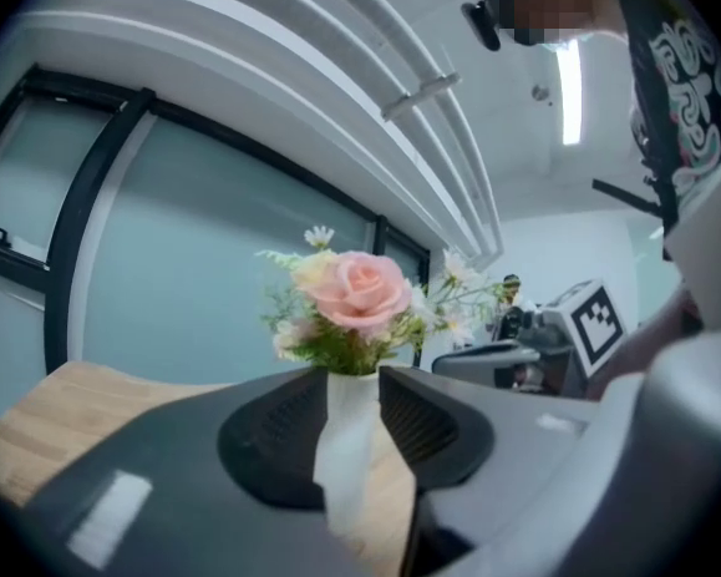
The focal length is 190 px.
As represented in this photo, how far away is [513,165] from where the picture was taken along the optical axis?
1898 millimetres

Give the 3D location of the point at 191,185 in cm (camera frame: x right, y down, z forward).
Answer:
(-76.4, -45.9, 59.5)

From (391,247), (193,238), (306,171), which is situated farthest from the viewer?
(391,247)

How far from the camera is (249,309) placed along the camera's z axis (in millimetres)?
836

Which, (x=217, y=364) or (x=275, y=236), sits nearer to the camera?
(x=217, y=364)

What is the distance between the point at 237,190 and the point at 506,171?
3.293 m

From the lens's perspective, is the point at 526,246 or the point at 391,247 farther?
the point at 526,246

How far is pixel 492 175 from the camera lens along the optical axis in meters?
2.233

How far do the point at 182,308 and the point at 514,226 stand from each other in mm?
3616

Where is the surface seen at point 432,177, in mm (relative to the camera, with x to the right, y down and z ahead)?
(603, -909, 1353)

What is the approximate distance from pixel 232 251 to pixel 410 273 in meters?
1.663

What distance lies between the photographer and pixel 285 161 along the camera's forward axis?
2.875 ft

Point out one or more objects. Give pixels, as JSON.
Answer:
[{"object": "white vase", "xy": [349, 419]}]

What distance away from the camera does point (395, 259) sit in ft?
5.739

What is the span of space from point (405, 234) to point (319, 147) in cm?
115.0

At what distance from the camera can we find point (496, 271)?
2.404 m

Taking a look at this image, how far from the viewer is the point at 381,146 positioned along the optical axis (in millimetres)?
969

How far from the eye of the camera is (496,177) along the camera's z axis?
2.258 m
